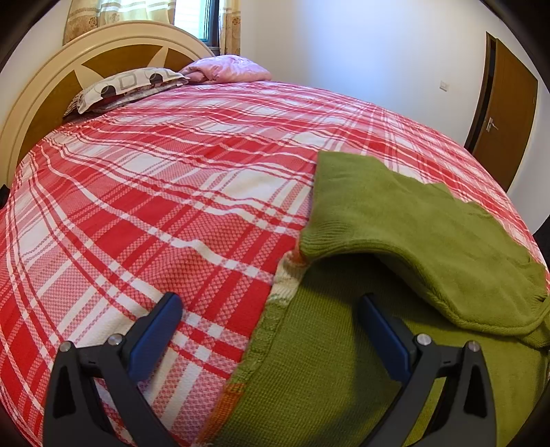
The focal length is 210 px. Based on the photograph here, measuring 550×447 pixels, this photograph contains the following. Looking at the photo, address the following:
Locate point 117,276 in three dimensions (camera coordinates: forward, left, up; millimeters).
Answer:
(106, 96, -27)

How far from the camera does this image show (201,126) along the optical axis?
1.094ft

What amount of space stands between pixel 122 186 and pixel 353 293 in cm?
23.4

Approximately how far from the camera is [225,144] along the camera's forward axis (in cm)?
27.1

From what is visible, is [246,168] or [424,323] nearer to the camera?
[424,323]

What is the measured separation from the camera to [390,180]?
17.2 cm

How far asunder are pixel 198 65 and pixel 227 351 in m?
1.404

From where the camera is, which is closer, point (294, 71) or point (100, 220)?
point (100, 220)

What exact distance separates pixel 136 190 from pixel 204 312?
0.493 feet

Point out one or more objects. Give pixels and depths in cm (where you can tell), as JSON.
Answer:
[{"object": "green knitted sweater", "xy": [344, 371], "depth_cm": 7.9}, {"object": "brown door", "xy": [505, 117]}, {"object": "bed cover", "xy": [155, 193], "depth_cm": 17.6}, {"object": "rounded headboard", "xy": [52, 86]}, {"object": "pink quilt", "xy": [227, 69], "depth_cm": 92.9}]

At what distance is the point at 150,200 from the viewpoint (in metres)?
0.167

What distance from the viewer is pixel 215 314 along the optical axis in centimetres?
10.0

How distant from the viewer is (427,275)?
3.77 inches

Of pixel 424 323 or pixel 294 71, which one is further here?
pixel 294 71

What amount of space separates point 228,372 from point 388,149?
0.398 meters

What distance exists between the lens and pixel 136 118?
0.406 meters

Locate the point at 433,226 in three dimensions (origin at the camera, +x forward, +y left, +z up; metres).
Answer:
(0.144, -0.144, 0.008)

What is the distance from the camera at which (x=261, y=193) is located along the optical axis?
0.580ft
